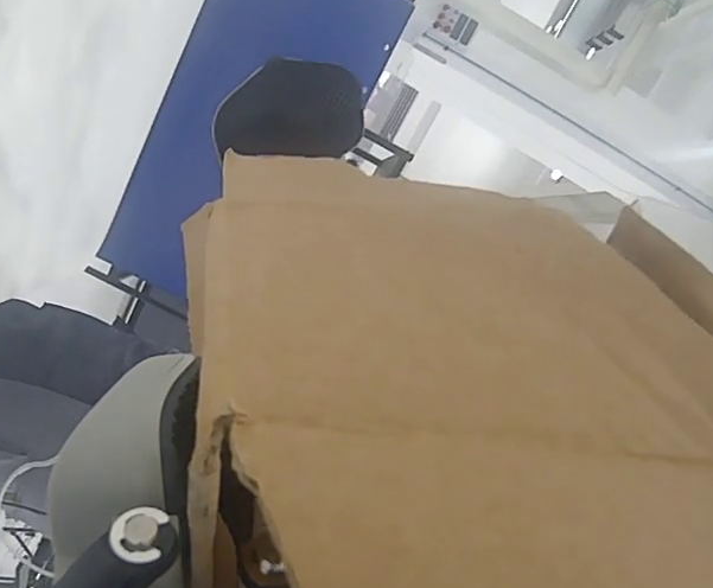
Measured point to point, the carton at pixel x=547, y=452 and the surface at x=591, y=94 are 6504 millimeters apart.
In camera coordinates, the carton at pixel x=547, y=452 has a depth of 94 millimeters.
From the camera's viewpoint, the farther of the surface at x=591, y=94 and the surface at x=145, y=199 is the surface at x=591, y=94.
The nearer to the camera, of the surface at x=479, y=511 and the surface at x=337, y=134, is the surface at x=479, y=511.
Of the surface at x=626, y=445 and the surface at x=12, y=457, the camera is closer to the surface at x=626, y=445.
